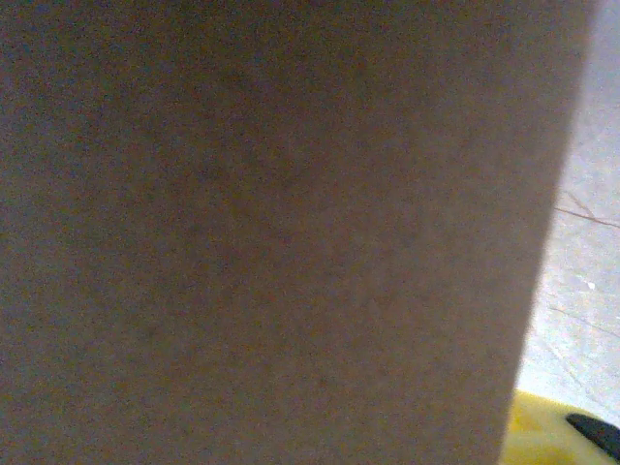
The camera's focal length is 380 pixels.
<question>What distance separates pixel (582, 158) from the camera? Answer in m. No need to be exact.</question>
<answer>Approx. 0.08 m</answer>
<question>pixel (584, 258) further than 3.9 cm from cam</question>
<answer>Yes</answer>
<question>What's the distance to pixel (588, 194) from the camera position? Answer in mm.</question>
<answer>Approx. 80 mm</answer>
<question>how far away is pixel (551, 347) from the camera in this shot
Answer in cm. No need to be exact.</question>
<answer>Approx. 10 cm</answer>
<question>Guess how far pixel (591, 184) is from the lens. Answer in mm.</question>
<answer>Approx. 78 mm</answer>
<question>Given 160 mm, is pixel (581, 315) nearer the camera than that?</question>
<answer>Yes</answer>
